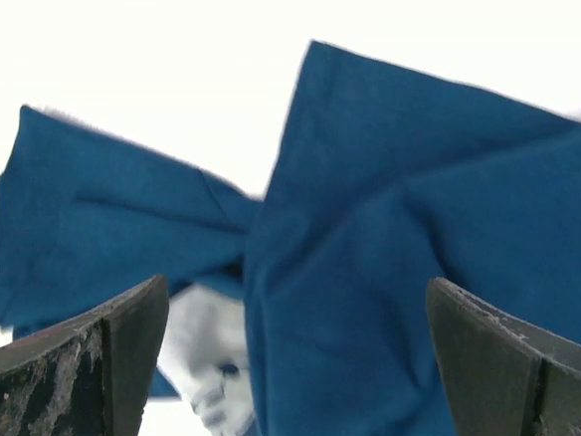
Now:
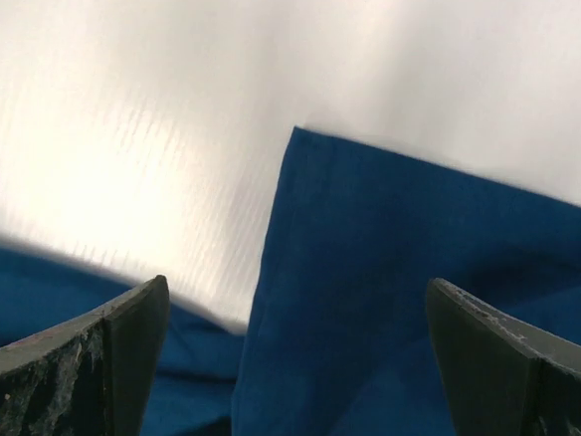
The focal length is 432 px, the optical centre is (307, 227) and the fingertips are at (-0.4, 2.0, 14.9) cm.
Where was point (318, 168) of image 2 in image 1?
[327, 72]
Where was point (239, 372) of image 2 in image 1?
[253, 225]
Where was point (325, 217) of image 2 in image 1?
[330, 109]
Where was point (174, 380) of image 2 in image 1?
[204, 228]
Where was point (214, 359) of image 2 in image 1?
[236, 213]
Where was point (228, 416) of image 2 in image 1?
[242, 256]
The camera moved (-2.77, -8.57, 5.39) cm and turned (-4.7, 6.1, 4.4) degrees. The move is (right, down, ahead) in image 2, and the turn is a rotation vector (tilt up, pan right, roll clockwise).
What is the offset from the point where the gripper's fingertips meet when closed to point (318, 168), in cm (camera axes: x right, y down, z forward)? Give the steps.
Same point in image 1: (327, 72)
Lens distortion: small
Without the rotation = (327, 72) rotated by (4.7, -6.1, -4.4) degrees = (267, 31)
Disparity in y = 31 − 168 = -137 px
Pixels from centre = 31 − 227 = -196 px
Depth = (focal length × move down − pixels from centre × move ahead) ÷ disparity = (432 × (-8.57) − (-196) × 5.39) ÷ (-137) = (-3702.24 − (-1056.44)) ÷ (-137) = -2645.8 ÷ (-137) = 19.3 cm
Right of the camera = (x − centre x) × depth ÷ focal length = (318 − 307) × 19.3 ÷ 432 = 0.5 cm
Down from the camera = (y − centre y) × depth ÷ focal length = (168 − 227) × 19.3 ÷ 432 = -2.6 cm
From the fingertips = (right, down, depth) − fingertips = (0.5, -2.6, 19.3) − (-0.4, 2.0, 14.9) = (0.9, -4.6, 4.4) cm
If I closed now, would that point be between the fingertips? no
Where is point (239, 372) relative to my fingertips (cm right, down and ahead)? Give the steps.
Same point in image 1: (253, 225)
Lens distortion: small
Without the rotation = (253, 225) rotated by (4.7, -6.1, -4.4) degrees = (204, 195)
Disparity in y = 195 − 372 = -177 px
Pixels from centre = 195 − 227 = -32 px
Depth = (focal length × move down − pixels from centre × move ahead) ÷ disparity = (432 × (-8.57) − (-32) × 5.39) ÷ (-177) = (-3702.24 − (-172.48)) ÷ (-177) = -3529.76 ÷ (-177) = 19.9 cm
Right of the camera = (x − centre x) × depth ÷ focal length = (239 − 307) × 19.9 ÷ 432 = -3.1 cm
Down from the camera = (y − centre y) × depth ÷ focal length = (372 − 227) × 19.9 ÷ 432 = 6.7 cm
From the fingertips = (right, down, depth) − fingertips = (-3.1, 6.7, 19.9) − (-0.4, 2.0, 14.9) = (-2.7, 4.7, 5.0) cm
If I closed now, would that point be between the fingertips? no
